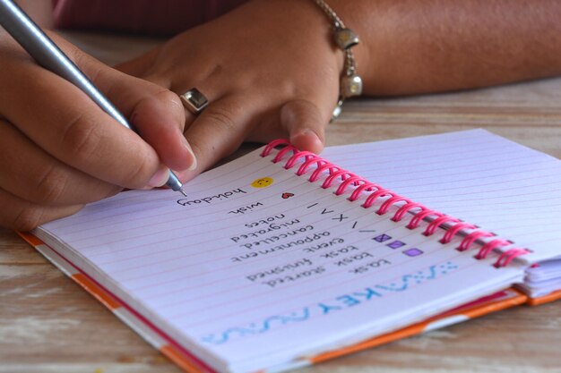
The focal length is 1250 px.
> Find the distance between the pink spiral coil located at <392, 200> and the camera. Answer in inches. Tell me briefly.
The camera sees the pink spiral coil located at <392, 200> at a depth of 27.4 inches.
